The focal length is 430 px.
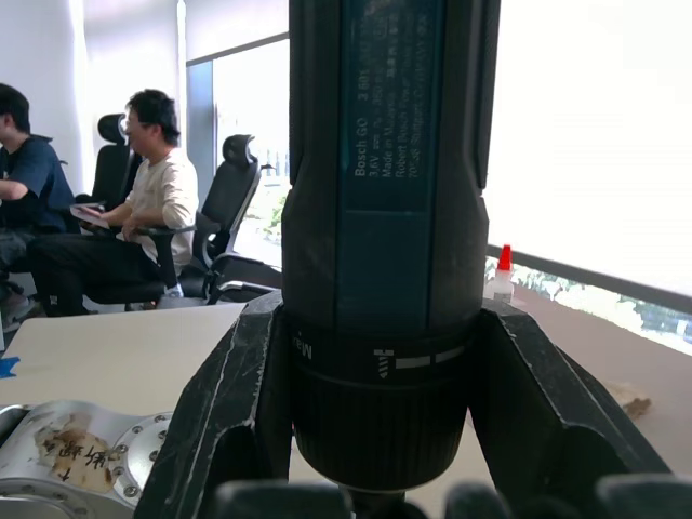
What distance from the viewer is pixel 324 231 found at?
6.7 centimetres

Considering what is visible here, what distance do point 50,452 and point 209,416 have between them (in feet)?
0.59

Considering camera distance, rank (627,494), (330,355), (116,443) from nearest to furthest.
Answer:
(627,494), (330,355), (116,443)

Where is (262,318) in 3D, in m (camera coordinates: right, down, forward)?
(-0.015, 0.011, 0.076)

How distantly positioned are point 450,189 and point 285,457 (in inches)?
2.05

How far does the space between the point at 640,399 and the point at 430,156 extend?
20.41 inches

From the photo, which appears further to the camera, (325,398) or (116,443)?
(116,443)

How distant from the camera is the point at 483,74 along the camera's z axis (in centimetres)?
6.4

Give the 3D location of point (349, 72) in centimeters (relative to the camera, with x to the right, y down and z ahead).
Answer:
(0.1, -2.7, 6.2)

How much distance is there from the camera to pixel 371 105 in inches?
2.46

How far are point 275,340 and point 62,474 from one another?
0.17 m

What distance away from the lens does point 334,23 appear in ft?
0.20

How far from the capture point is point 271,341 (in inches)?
2.75

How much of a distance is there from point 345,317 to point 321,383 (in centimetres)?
1.4

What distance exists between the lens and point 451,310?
6.9 cm

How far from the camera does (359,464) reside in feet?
0.26

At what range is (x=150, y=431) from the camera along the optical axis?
21.3cm

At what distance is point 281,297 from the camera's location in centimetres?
8.6

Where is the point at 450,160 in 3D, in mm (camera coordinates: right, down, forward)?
(16, -15, 64)

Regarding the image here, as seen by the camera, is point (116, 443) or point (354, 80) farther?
point (116, 443)

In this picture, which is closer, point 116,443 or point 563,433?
point 563,433

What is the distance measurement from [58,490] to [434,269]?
7.89 inches

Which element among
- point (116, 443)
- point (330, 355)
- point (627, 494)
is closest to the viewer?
point (627, 494)
